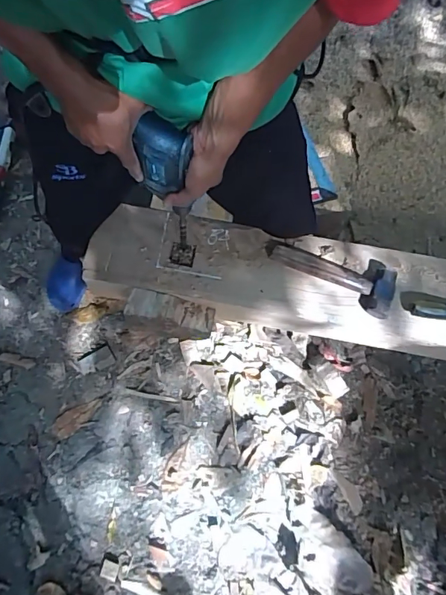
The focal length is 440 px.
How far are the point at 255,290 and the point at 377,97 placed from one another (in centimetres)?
92.8

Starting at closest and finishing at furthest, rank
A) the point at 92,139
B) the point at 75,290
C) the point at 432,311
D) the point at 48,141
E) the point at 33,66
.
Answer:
the point at 33,66, the point at 92,139, the point at 48,141, the point at 432,311, the point at 75,290

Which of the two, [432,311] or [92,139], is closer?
[92,139]

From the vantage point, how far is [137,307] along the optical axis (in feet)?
2.672

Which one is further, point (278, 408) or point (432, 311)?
point (278, 408)

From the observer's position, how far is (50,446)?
1.106 m

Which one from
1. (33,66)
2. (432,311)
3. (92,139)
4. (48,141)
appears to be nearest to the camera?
(33,66)

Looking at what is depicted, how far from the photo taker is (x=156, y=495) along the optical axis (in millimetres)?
1097

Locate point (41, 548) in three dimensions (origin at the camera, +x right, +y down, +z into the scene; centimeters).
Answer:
(-43.4, 57.5, 105.0)

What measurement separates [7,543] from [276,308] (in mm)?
858

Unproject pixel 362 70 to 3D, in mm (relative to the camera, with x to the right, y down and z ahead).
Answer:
(447, -754, 1411)

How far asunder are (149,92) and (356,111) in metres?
1.109

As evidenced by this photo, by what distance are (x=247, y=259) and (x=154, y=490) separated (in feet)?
2.070

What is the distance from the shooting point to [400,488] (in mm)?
1132

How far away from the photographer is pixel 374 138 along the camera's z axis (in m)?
1.368

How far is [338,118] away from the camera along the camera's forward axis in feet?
4.520

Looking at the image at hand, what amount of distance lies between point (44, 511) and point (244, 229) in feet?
2.718

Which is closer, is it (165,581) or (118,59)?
(118,59)

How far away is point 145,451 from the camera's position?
112.1 centimetres

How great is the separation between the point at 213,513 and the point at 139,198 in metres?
0.759

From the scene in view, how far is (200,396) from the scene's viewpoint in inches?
45.70

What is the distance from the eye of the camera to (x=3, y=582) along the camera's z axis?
3.390 feet

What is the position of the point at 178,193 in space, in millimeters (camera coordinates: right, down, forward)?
(-63, -142, 567)
